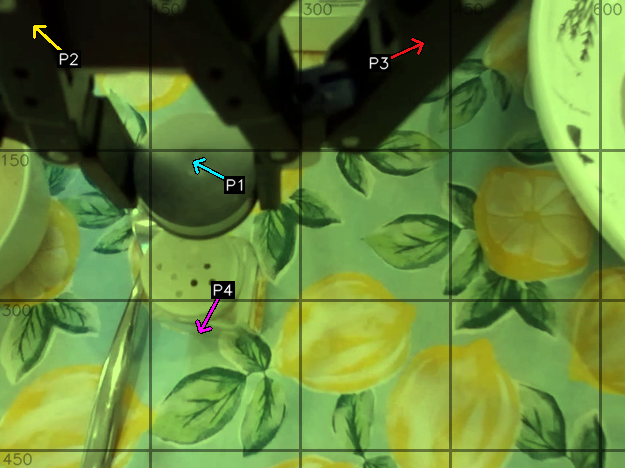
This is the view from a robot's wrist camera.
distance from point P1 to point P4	5 in.
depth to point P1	6 in.
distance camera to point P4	10 in.
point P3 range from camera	3 in.
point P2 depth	3 in.
